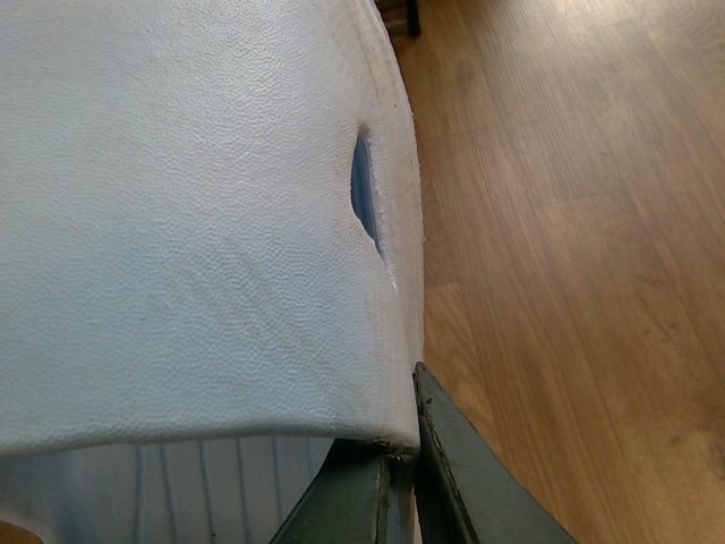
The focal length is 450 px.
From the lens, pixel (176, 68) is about 0.071 m away.
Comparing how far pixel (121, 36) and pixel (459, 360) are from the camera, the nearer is pixel (121, 36).
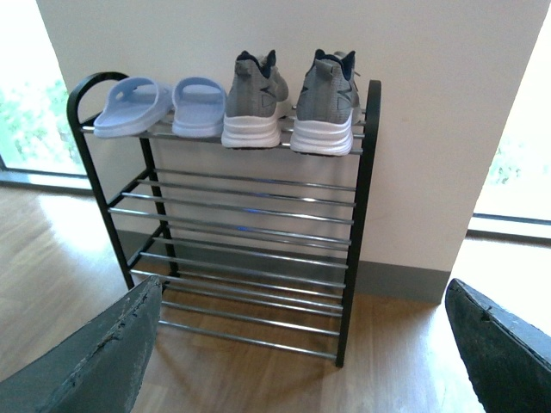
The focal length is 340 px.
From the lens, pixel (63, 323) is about 0.873 m away.
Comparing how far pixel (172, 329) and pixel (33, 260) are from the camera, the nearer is pixel (172, 329).
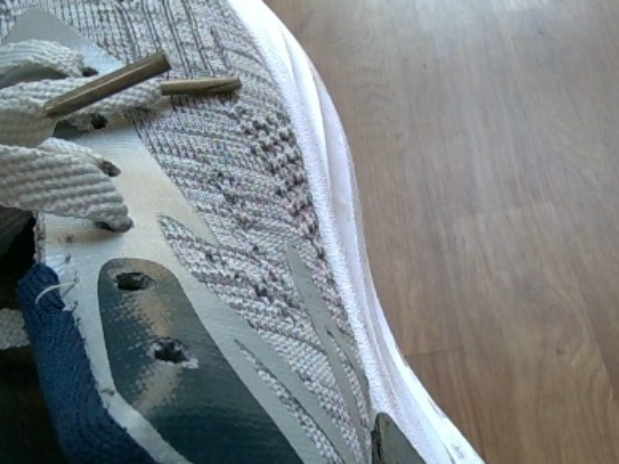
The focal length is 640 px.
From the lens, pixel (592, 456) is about 0.484 m away.
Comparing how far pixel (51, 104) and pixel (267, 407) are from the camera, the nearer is pixel (267, 407).
